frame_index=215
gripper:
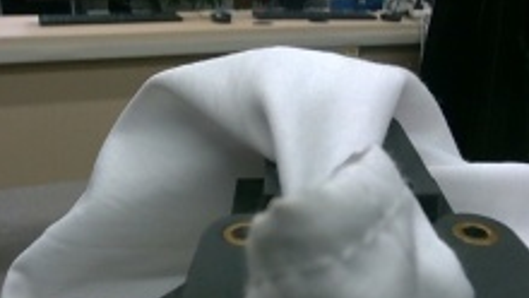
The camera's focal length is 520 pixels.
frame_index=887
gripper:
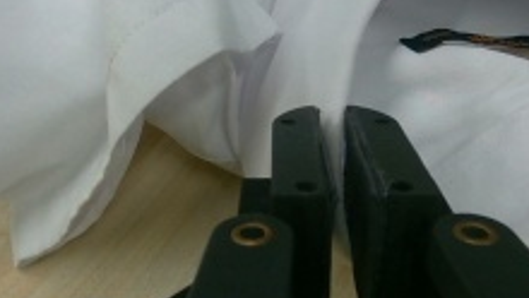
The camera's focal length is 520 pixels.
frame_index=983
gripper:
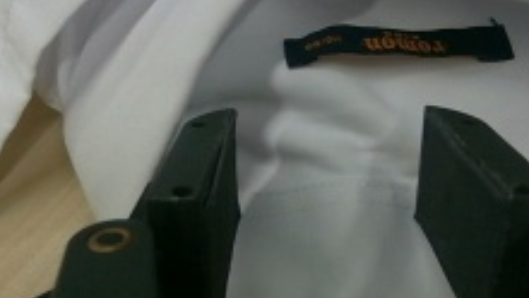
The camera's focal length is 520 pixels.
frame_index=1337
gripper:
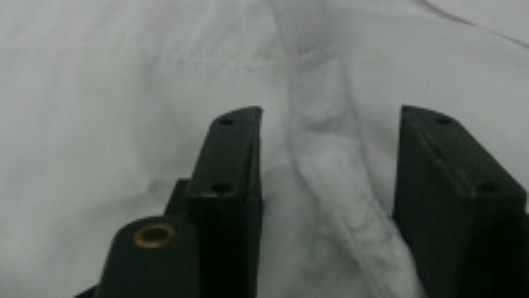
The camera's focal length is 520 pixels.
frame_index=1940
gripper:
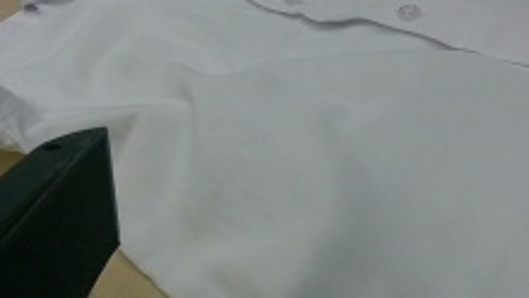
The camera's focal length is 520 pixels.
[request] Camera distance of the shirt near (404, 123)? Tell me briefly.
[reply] 0.20 meters from the camera.
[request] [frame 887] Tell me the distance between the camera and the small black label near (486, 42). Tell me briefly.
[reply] Looks like 0.13 meters.
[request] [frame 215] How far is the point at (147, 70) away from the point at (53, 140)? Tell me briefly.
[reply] Somewhere around 0.32 meters.
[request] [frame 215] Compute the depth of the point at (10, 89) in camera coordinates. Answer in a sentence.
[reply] The point at (10, 89) sits about 1.38 meters away.
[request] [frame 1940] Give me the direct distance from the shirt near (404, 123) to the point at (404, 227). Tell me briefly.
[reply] Estimated: 0.05 meters.
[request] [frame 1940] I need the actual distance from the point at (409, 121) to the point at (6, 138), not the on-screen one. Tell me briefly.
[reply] roughly 0.16 meters
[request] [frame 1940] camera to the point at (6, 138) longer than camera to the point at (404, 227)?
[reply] yes
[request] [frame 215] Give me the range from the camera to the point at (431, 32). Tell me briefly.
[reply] 1.48 meters, roughly.
